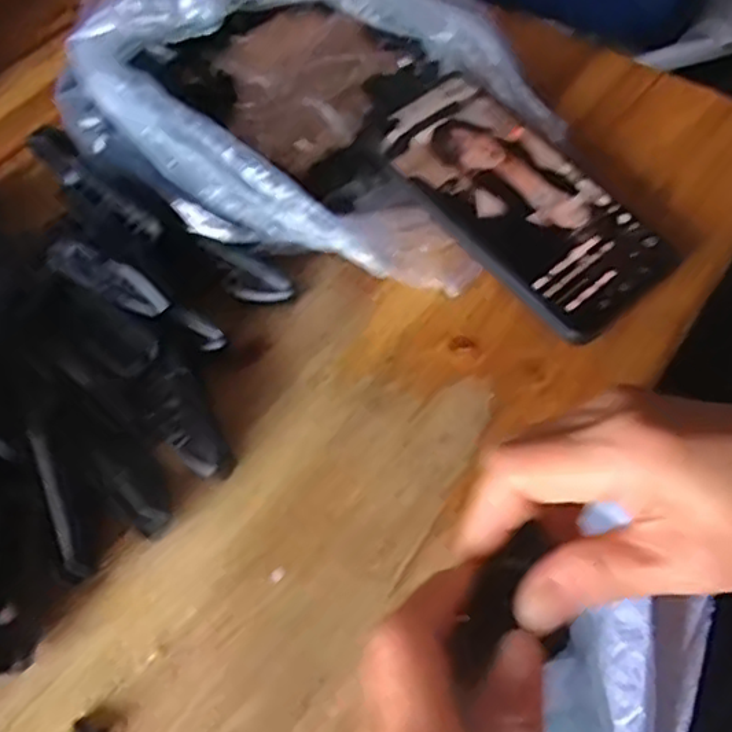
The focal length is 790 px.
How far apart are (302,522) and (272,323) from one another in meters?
0.10

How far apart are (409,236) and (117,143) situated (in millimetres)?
156

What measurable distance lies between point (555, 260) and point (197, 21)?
0.21 metres

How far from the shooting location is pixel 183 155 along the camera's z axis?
0.39m

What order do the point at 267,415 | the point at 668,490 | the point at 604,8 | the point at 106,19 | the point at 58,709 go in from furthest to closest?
the point at 604,8 > the point at 106,19 > the point at 267,415 > the point at 58,709 > the point at 668,490

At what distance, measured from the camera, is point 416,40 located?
472 mm

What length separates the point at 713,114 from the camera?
44.8cm

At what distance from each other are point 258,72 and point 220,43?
4.1cm

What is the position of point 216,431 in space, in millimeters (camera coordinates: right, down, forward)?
(-66, 29, 352)

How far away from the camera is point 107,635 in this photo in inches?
12.60

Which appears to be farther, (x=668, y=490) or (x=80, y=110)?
(x=80, y=110)

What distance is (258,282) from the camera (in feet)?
1.27

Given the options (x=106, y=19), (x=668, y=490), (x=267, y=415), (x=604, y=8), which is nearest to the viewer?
(x=668, y=490)

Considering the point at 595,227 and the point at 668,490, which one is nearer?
the point at 668,490

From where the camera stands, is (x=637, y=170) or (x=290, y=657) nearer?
(x=290, y=657)

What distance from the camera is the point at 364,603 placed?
0.32 m

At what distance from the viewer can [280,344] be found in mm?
383

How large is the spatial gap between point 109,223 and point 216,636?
0.666ft

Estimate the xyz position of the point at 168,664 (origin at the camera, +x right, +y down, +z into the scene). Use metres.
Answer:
(-0.076, 0.115, 0.313)

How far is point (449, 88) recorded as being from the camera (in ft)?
1.42

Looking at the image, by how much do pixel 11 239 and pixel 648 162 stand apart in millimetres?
346

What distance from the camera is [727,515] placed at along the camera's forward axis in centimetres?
22.3

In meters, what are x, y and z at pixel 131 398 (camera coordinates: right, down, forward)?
(-0.102, 0.014, 0.350)
